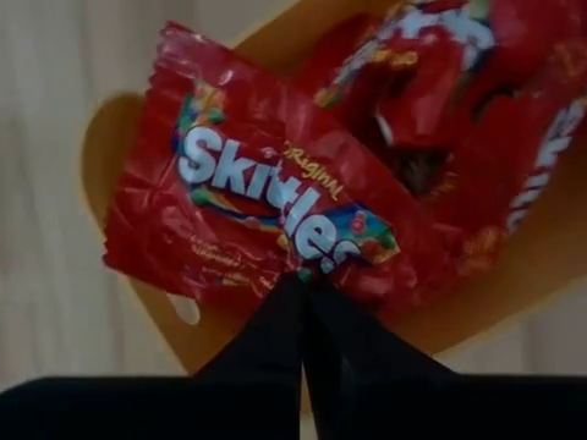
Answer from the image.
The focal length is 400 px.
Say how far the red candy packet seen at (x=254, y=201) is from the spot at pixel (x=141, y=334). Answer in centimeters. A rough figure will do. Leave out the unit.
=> 10
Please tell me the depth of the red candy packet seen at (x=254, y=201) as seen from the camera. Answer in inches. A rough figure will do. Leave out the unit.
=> 4
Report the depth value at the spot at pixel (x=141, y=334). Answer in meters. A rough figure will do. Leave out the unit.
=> 0.17
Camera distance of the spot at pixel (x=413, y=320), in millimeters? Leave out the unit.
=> 117
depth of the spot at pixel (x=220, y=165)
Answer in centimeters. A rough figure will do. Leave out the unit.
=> 10
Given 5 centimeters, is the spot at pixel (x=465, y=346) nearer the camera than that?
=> No
